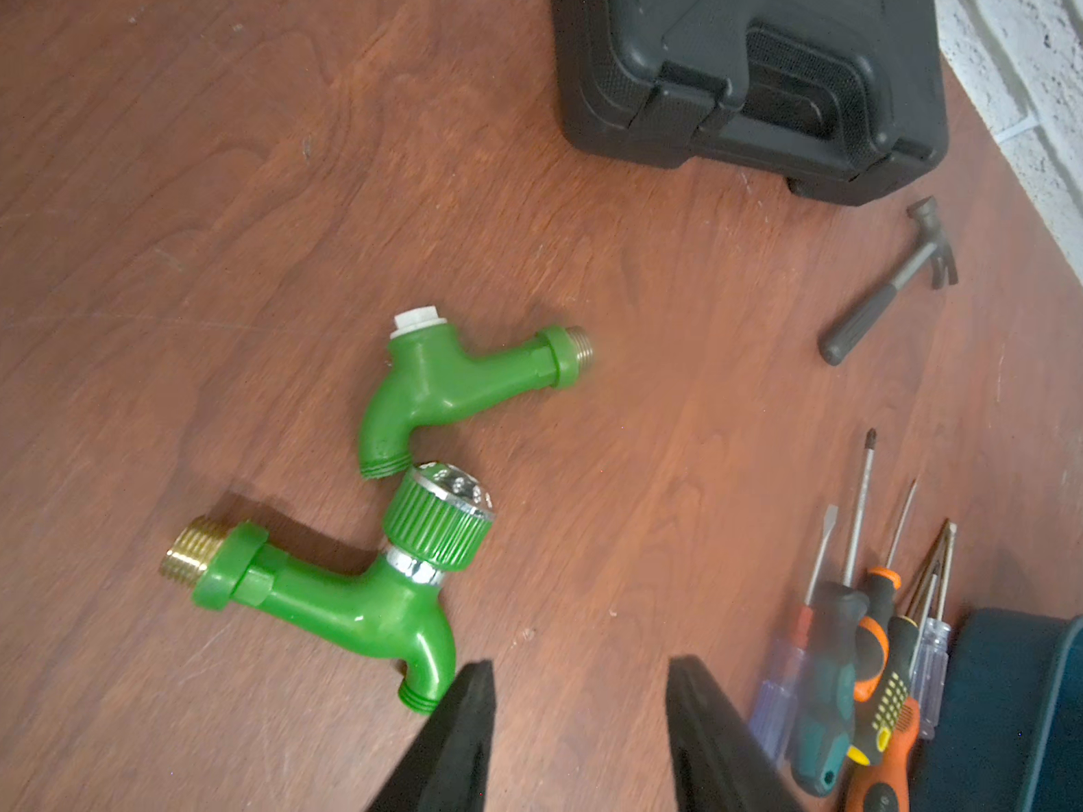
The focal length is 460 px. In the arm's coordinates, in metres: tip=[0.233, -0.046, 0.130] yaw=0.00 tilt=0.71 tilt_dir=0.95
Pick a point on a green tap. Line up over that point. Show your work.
Green tap: pixel (441, 385)
Where the gripper would land: (479, 563)
Gap right in the picture ≈ -0.015 m
Gap up in the picture ≈ 0.066 m
Picture right, in the arm's axes = (cos(yaw), sin(yaw)) = (cos(0.00), sin(0.00)) = (1.000, 0.000)
Picture up, in the arm's axes = (-sin(yaw), cos(yaw)) = (0.000, 1.000)
Move = gap right · picture right + gap up · picture up = -0.015 · (1.000, 0.000) + 0.066 · (0.000, 1.000) = (-0.015, 0.066) m
Target = tip + move = (0.233, -0.046) + (-0.015, 0.066) = (0.218, 0.020) m
Distance to move = √((-0.015)² + 0.066²) = 0.068 m
Lined up before moving (within 0.02 m)? 0.068 ≥ 0.02, so no
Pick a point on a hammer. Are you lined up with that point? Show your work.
Hammer: pixel (848, 330)
Where the gripper would land: (479, 563)
Gap right in the picture ≈ 0.251 m
Gap up in the picture ≈ 0.115 m
Picture right, in the arm's axes = (cos(yaw), sin(yaw)) = (cos(0.00), sin(0.00)) = (1.000, 0.000)
Picture up, in the arm's axes = (-sin(yaw), cos(yaw)) = (0.000, 1.000)
Move = gap right · picture right + gap up · picture up = 0.251 · (1.000, 0.000) + 0.115 · (0.000, 1.000) = (0.251, 0.115) m
Target = tip + move = (0.233, -0.046) + (0.251, 0.115) = (0.484, 0.069) m
Distance to move = √(0.251² + 0.115²) = 0.276 m
Lined up (within 0.02 m)? 0.276 ≥ 0.02, so no
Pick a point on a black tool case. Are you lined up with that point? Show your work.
Black tool case: pixel (789, 82)
Where the gripper would land: (479, 563)
Gap right in the picture ≈ 0.156 m
Gap up in the picture ≈ 0.224 m
Picture right, in the arm's axes = (cos(yaw), sin(yaw)) = (cos(0.00), sin(0.00)) = (1.000, 0.000)
Picture up, in the arm's axes = (-sin(yaw), cos(yaw)) = (0.000, 1.000)
Move = gap right · picture right + gap up · picture up = 0.156 · (1.000, 0.000) + 0.224 · (0.000, 1.000) = (0.156, 0.224) m
Target = tip + move = (0.233, -0.046) + (0.156, 0.224) = (0.389, 0.178) m
Distance to move = √(0.156² + 0.224²) = 0.273 m
Lined up (within 0.02 m)? 0.273 ≥ 0.02, so no
